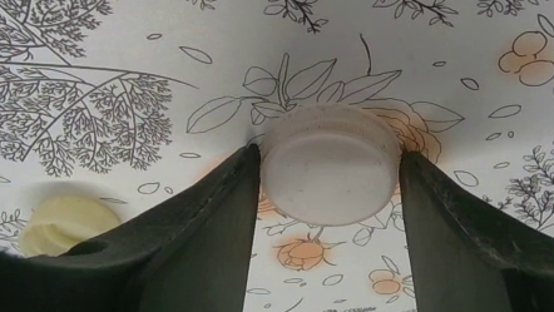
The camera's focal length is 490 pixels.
Which way, left or right in the camera's view, would the pale yellow cap at (63, 224) move if kicked on the side turned away from the white cap at (332, 174)?
right
An arm moving in from the image's right side grabs the first object it reaches horizontally. Which is it, the white cap at (332, 174) or the pale yellow cap at (63, 224)?
the white cap
